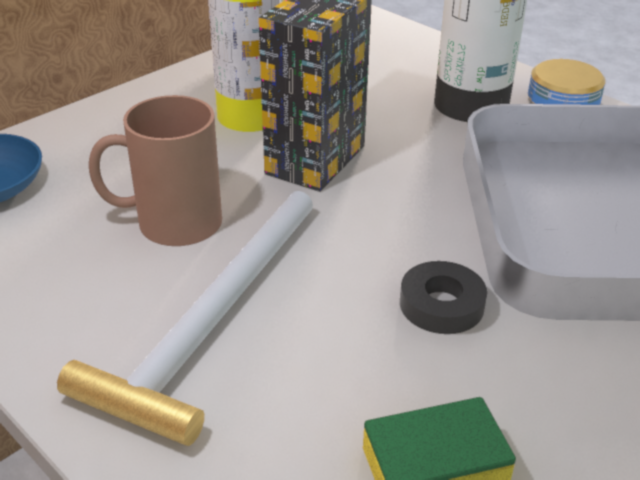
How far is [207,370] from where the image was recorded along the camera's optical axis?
0.651m

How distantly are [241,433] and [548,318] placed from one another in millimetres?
275

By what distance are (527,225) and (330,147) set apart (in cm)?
20.5

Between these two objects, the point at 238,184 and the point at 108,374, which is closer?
the point at 108,374

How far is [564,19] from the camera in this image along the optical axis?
109.58 inches

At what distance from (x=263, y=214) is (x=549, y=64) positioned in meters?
0.418

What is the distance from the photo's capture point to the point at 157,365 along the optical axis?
2.038 feet

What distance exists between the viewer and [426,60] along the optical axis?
1082 millimetres

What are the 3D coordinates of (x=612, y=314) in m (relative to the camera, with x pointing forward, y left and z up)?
(0.696, -0.242, -0.062)

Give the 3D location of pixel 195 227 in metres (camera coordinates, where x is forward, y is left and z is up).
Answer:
(0.765, 0.113, 0.011)

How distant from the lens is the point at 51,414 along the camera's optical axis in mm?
615

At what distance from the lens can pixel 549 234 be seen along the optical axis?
2.583 feet

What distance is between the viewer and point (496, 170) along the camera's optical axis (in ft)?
2.865

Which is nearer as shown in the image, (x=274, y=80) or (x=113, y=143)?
(x=113, y=143)

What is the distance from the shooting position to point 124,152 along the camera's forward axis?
2.951 feet

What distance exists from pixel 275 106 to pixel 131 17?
448 mm

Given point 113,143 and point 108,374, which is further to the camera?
point 113,143

